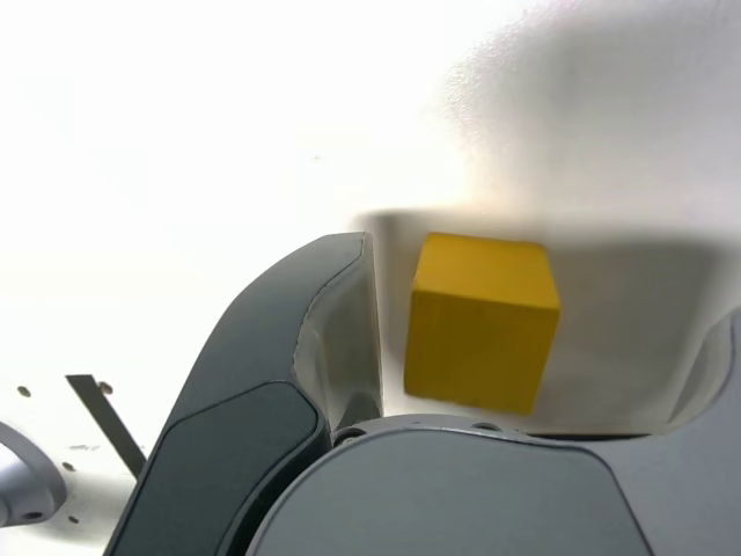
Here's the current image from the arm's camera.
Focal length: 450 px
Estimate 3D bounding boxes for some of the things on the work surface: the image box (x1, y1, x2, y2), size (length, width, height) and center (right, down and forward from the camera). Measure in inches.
1. yellow cube: [404, 233, 560, 414]; [1.5, 1.4, 1.8]; [1.3, 0.4, 5.7] in

